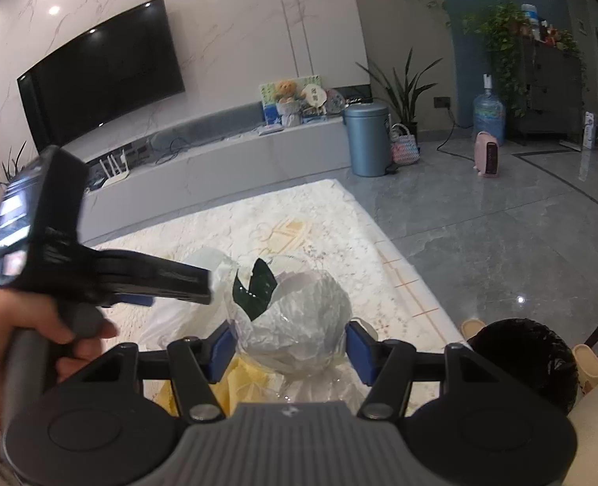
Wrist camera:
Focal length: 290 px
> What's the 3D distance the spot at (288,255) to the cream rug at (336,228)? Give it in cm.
8.3 centimetres.
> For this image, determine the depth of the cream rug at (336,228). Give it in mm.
413 millimetres.
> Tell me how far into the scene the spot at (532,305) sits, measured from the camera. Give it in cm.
65.0 centimetres.
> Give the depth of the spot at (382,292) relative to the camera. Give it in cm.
27.3 centimetres.
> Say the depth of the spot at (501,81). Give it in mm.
1658 millimetres.
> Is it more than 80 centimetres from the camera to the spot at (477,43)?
Yes.
